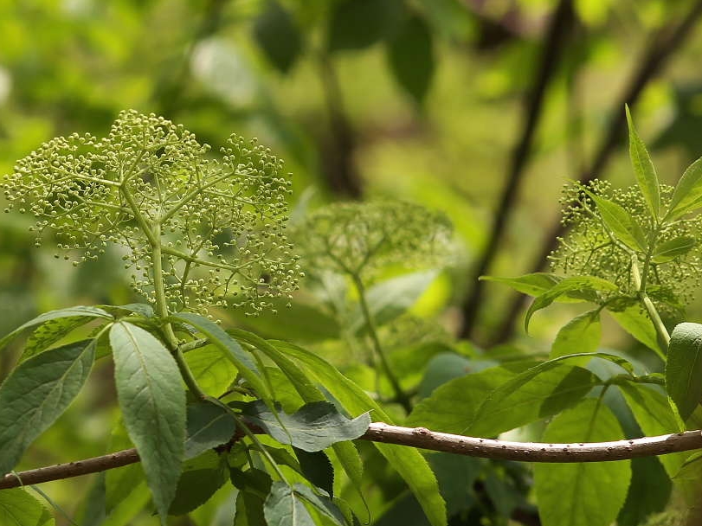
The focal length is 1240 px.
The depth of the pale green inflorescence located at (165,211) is 51.5 cm.
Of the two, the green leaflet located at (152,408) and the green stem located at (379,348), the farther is the green stem.
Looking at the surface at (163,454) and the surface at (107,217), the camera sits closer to the surface at (163,454).
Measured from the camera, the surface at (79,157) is 50.8 cm away.
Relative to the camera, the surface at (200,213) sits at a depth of 50.9 cm.
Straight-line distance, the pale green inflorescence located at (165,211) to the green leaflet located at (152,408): 10.8 cm.
